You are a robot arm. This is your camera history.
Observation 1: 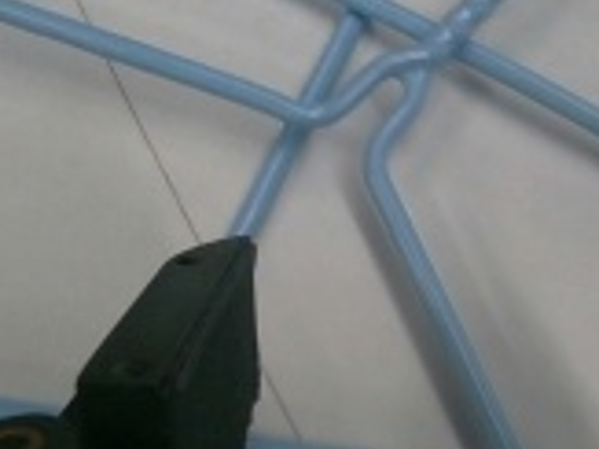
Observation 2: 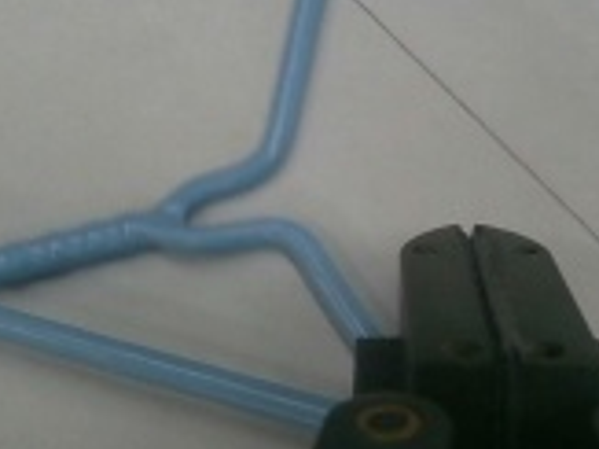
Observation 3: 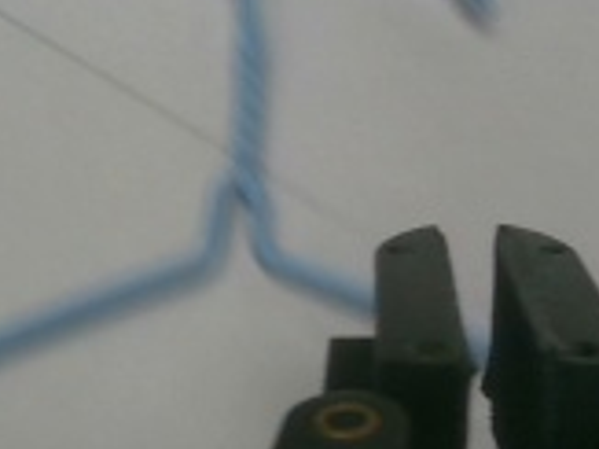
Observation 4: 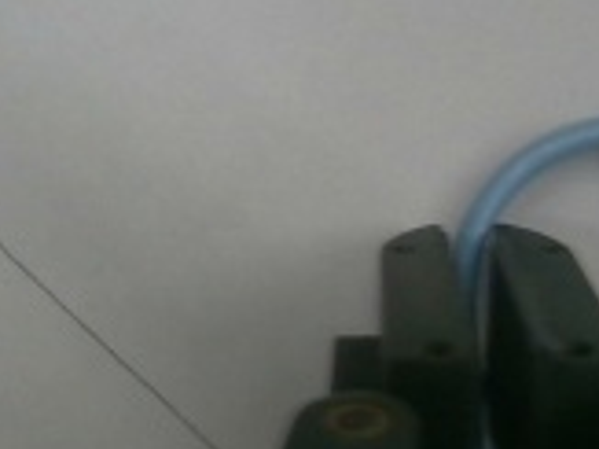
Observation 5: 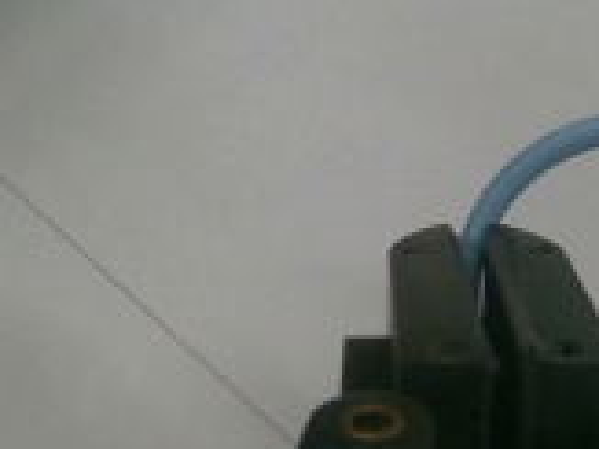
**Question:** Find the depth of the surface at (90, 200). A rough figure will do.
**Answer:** Looks like 216mm.

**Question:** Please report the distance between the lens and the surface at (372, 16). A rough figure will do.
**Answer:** I'd estimate 224mm.

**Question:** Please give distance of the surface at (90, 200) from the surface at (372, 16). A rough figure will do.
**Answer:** roughly 91mm

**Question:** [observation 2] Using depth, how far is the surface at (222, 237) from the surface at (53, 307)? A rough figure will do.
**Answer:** Looks like 29mm.

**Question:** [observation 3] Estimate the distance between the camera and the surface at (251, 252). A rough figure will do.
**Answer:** That's 171mm.

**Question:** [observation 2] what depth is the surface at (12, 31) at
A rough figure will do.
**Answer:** I'd estimate 140mm.

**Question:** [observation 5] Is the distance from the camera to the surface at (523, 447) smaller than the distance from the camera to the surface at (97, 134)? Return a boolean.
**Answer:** true

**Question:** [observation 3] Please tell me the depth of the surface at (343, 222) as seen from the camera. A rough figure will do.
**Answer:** Close to 169mm.

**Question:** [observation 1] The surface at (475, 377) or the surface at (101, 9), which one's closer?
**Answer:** Pretty sure it's the surface at (475, 377).

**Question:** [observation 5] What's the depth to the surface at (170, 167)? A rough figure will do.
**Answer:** It's about 215mm away.

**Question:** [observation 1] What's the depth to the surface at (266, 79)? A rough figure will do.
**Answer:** The camera is 158mm from the surface at (266, 79).

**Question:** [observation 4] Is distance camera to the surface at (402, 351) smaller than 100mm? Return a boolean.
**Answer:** true

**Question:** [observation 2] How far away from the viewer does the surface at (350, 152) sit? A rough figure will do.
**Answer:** About 123mm from the camera.

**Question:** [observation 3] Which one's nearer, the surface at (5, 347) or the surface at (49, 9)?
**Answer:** The surface at (5, 347) is nearer the lens.

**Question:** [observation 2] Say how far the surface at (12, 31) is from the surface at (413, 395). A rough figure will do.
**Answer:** My estimate is 101mm.

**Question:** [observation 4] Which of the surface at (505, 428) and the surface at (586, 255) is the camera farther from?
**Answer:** The surface at (586, 255), it's more distant.

